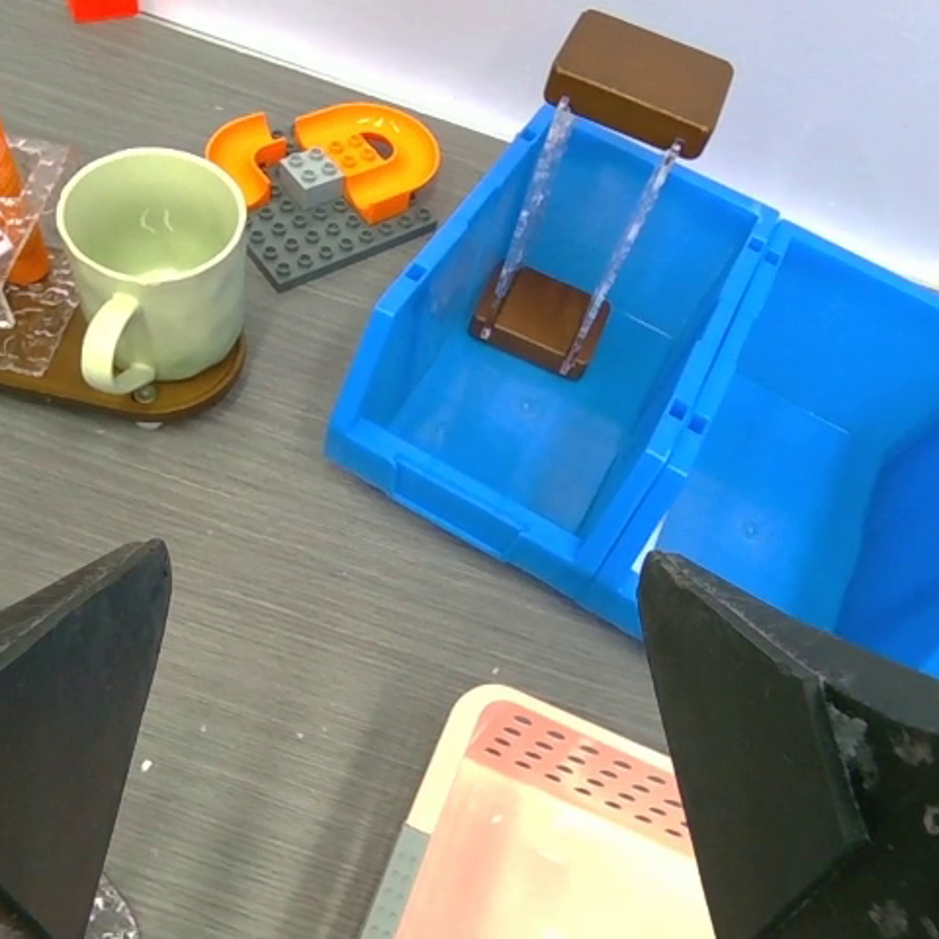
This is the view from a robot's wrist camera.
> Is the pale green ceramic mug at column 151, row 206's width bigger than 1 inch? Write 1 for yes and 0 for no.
1
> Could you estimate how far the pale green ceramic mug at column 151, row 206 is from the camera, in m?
0.441
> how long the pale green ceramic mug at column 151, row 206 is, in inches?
4.5
